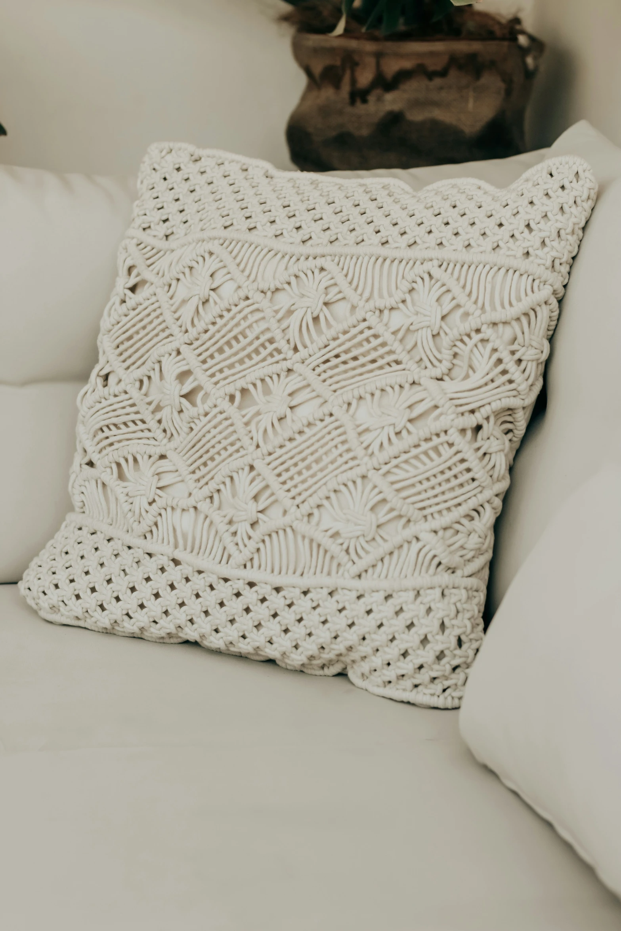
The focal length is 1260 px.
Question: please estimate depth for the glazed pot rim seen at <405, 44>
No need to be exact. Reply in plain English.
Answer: 143 cm or so.

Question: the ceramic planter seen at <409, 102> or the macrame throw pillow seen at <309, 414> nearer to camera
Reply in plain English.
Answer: The nearer one is the macrame throw pillow.

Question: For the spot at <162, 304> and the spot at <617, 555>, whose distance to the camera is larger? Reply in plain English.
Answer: The spot at <162, 304>.

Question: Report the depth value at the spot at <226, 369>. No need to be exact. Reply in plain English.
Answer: The spot at <226, 369> sits about 113 cm away.

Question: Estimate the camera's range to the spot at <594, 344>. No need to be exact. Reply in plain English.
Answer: Close to 107 cm.

